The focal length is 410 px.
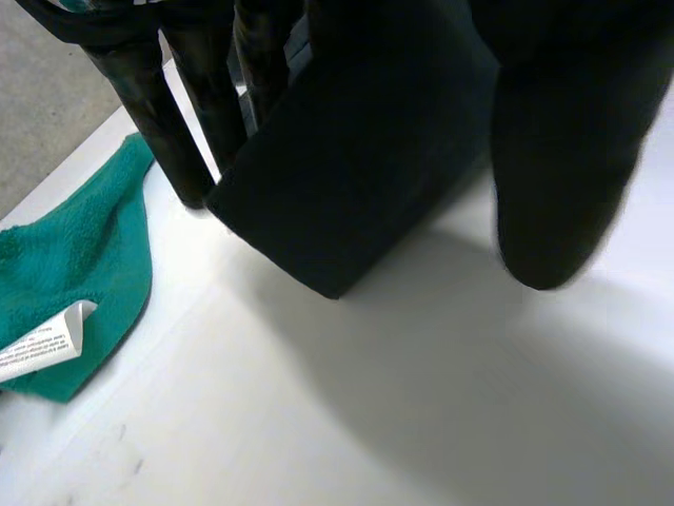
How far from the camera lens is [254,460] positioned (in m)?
0.146

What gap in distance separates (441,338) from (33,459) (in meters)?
0.207

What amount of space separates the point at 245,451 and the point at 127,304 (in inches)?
4.96

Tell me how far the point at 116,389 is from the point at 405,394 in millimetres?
148

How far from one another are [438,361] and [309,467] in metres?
0.056

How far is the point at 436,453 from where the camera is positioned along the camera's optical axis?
123 mm

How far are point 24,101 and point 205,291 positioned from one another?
0.554 meters

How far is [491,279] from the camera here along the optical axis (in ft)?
0.477

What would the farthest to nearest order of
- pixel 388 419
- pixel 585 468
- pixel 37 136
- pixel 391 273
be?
pixel 37 136, pixel 391 273, pixel 388 419, pixel 585 468

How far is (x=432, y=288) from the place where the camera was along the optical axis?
0.154 m

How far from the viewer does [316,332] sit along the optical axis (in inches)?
6.55

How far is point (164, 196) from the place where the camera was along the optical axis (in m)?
0.308

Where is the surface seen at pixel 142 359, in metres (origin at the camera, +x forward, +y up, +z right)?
(0.206, -0.052, -0.098)

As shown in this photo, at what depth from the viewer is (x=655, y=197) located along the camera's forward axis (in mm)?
135

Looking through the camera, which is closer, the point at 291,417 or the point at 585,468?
the point at 585,468

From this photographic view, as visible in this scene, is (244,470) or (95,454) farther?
(95,454)

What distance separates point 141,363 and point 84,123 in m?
0.555

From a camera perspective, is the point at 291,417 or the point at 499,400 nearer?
the point at 499,400

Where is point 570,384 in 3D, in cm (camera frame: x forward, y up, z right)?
(11.8, -3.7, 6.7)

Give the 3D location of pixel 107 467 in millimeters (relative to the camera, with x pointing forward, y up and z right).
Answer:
(173, -89, -97)

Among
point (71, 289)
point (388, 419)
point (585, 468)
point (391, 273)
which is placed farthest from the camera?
point (71, 289)

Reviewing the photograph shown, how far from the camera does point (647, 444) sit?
0.104 meters

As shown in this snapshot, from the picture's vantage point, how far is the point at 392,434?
0.430ft
